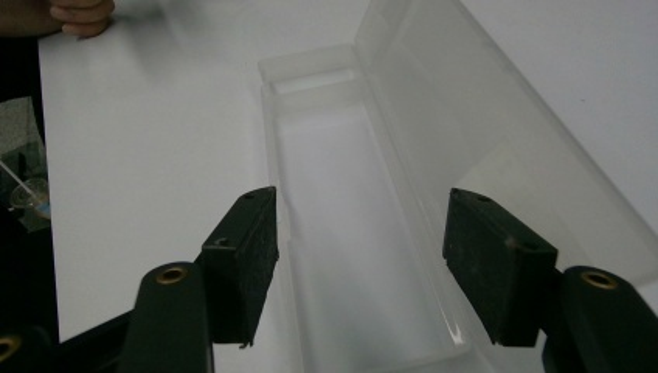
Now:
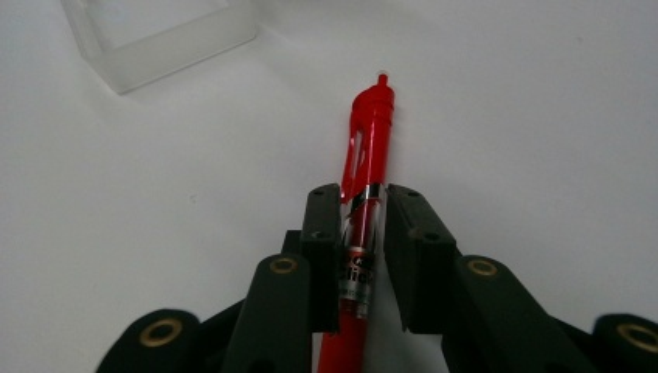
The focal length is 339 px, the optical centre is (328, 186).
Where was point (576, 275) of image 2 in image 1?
out of view
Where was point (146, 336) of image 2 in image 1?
on the gripper
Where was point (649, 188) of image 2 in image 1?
out of view
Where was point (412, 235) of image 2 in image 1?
on the gripper
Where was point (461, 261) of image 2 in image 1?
on the gripper
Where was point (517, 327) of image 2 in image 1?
on the gripper
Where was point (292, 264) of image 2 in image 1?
on the gripper
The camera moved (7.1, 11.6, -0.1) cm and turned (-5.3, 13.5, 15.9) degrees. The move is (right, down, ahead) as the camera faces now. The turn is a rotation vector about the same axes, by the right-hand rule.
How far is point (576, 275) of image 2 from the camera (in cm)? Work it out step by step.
Match in image 1: out of view, so can't triangulate
Estimated depth ≈ 10.5 cm
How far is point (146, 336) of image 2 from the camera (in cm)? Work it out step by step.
Match in image 1: it moves with the camera, so can't triangulate
Estimated depth ≈ 5.3 cm
